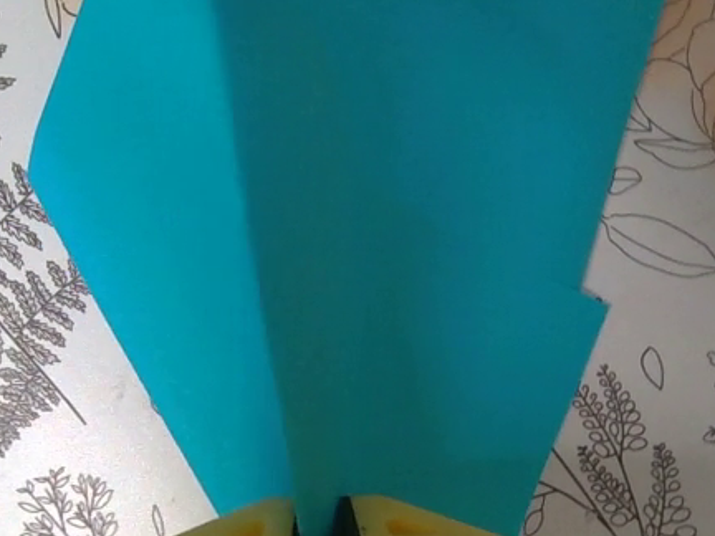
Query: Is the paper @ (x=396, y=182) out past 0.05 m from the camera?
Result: Yes
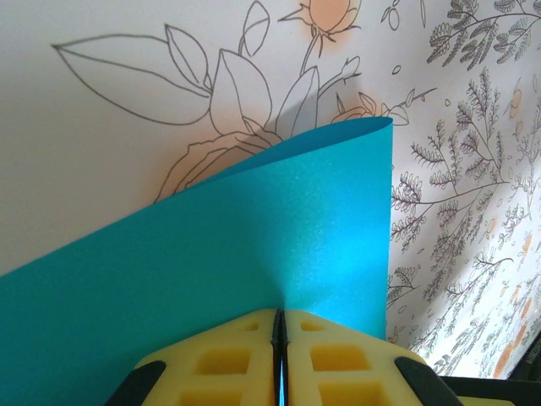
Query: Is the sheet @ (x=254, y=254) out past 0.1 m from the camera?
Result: No
